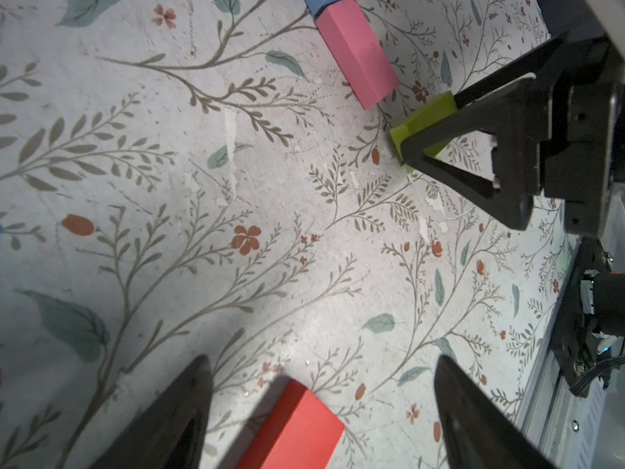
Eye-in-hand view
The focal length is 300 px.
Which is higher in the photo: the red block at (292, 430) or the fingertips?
the fingertips
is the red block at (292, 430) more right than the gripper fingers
no
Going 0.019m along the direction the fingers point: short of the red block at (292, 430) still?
no
